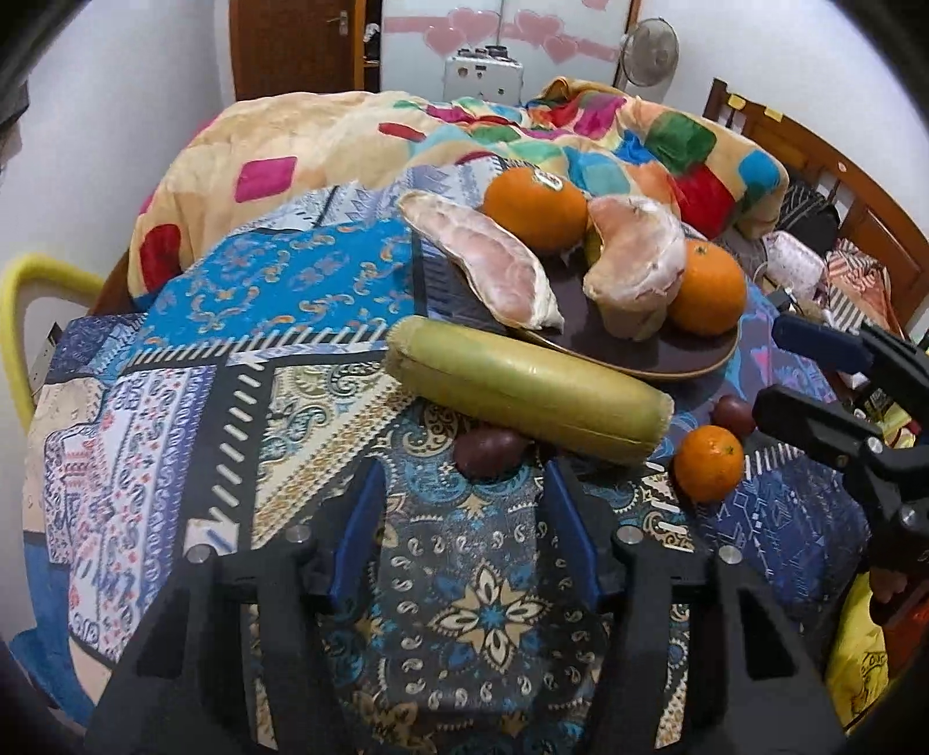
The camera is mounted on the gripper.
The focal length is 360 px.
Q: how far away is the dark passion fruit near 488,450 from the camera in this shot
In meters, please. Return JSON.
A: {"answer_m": 0.132}
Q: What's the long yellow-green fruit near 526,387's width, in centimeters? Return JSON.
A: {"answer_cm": 3.3}
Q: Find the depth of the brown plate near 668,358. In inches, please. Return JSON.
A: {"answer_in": 6.5}
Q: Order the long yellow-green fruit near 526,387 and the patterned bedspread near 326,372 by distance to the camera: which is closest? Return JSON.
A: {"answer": "long yellow-green fruit"}
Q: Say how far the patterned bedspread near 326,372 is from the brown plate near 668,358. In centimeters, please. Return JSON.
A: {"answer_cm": 17.4}
